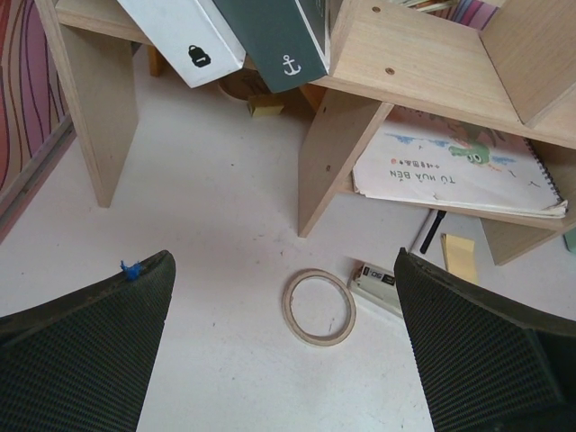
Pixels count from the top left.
depth reading for the spiral notebook near (425, 157):
42.0 centimeters.
the spiral notebook near (425, 157) L-R distance from jaws:
Right by 16.6 centimeters.
the shelf leg near (348, 119) side relative to gripper (left/right):
Right.
distance from camera to the shelf leg near (348, 119):
36.3 centimeters.
